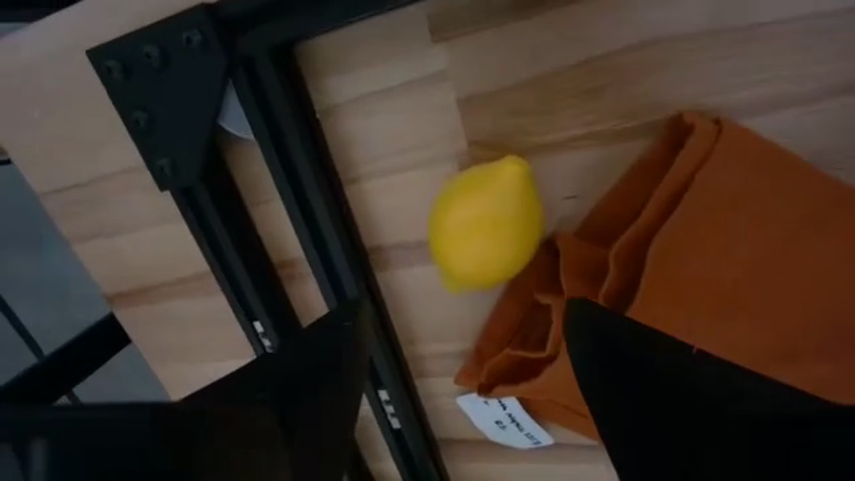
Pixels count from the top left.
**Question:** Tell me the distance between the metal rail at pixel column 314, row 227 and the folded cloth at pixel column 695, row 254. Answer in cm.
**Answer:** 15

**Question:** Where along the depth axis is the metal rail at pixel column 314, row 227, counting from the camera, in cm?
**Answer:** 19

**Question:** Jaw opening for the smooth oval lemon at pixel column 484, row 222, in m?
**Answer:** 0.04

